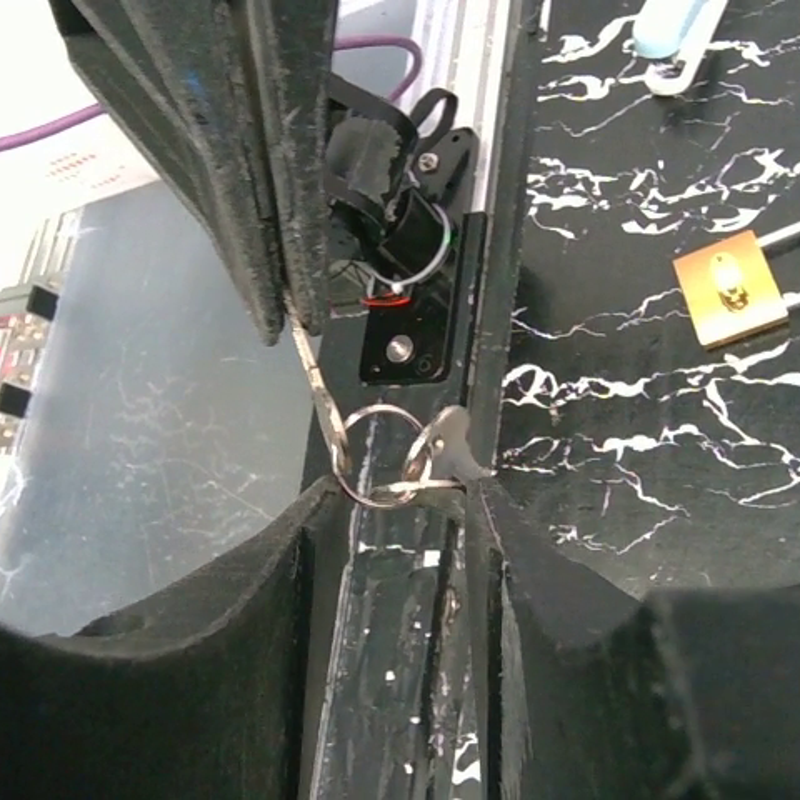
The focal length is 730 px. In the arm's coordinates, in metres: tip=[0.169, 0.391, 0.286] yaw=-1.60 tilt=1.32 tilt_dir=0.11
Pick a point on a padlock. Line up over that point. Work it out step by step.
Padlock: pixel (740, 304)
Where the gripper would land: (672, 623)
Offset right in the image: about 0.062 m
Offset up in the image: about 0.157 m
Image right, in the arm's axes = (cos(yaw), sin(yaw)) = (cos(-1.60), sin(-1.60)) = (-0.029, -1.000)
Image up, in the arm's axes = (-sin(yaw), cos(yaw)) = (1.000, -0.029)
Move = offset right * image right + offset up * image up = 0.062 * (-0.029, -1.000) + 0.157 * (1.000, -0.029) = (0.155, -0.067) m
New position = tip + move = (0.169, 0.391) + (0.155, -0.067) = (0.324, 0.324) m
Distance to move = sqrt(0.155^2 + (-0.067)^2) = 0.169 m
Lined up before moving (within 0.02 m)? 0.169 >= 0.02, so no
